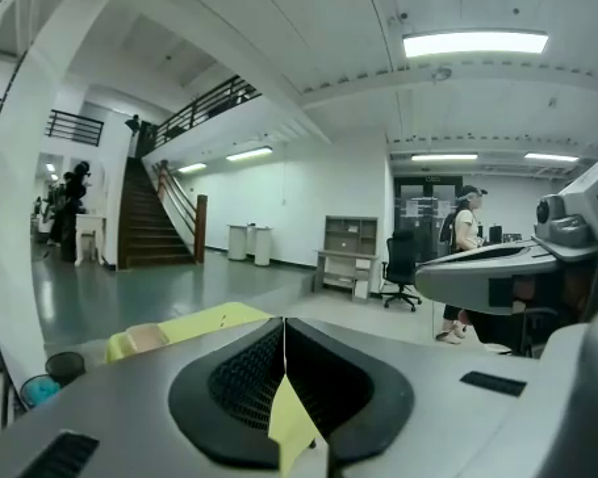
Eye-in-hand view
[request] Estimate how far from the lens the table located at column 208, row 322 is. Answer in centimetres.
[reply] 78 cm
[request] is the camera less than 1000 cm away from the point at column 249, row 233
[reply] yep
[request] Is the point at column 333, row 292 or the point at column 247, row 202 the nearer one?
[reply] the point at column 333, row 292
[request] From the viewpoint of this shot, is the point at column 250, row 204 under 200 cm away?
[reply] nope
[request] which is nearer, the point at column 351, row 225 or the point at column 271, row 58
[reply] the point at column 271, row 58
